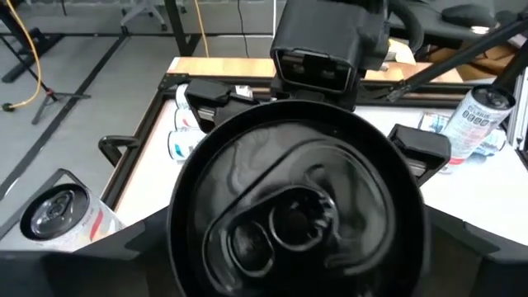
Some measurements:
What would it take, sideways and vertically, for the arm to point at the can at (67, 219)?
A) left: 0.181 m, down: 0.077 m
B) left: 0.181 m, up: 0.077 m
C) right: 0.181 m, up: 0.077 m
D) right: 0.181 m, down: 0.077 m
A

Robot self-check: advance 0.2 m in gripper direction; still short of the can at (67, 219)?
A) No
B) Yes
A

